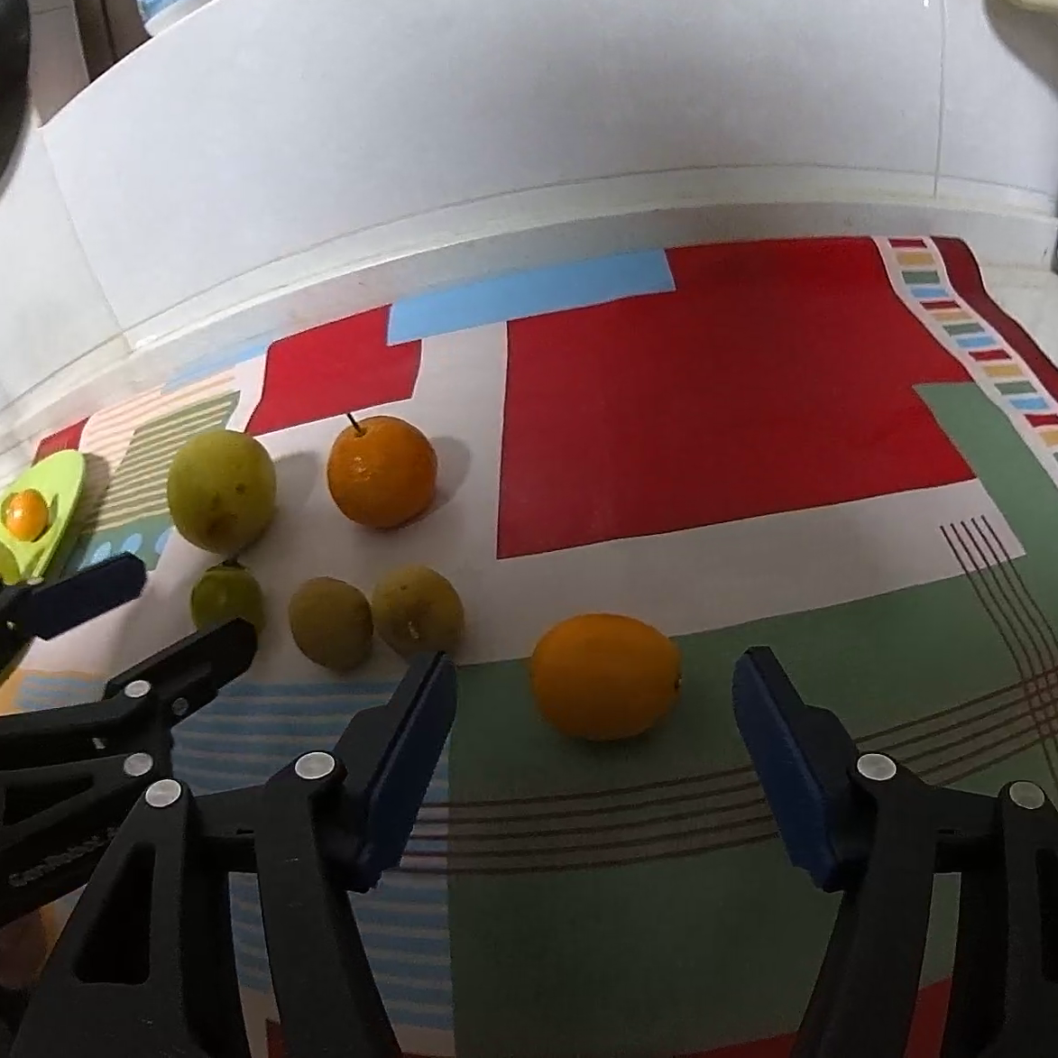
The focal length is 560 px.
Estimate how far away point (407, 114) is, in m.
0.24
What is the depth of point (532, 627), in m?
0.16
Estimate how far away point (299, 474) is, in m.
0.23
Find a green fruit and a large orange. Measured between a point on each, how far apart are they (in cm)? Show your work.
Green fruit: pixel (223, 473), depth ≈ 17.4 cm
Large orange: pixel (383, 461), depth ≈ 17.7 cm
Difference across the image ≈ 6.8 cm
Depth difference = 17.7 − 17.4 = 0.3 cm
Total distance = √(difference across the image² + depth difference²) = √(6.8² + 0.3²) = 6.8 cm
